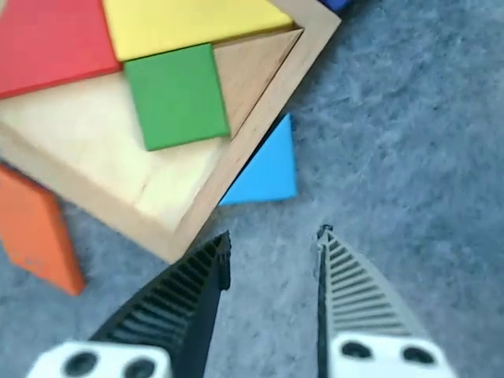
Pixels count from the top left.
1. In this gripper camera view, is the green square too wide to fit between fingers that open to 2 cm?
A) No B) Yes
B)
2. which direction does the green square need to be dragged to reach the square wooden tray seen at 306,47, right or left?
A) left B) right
B)
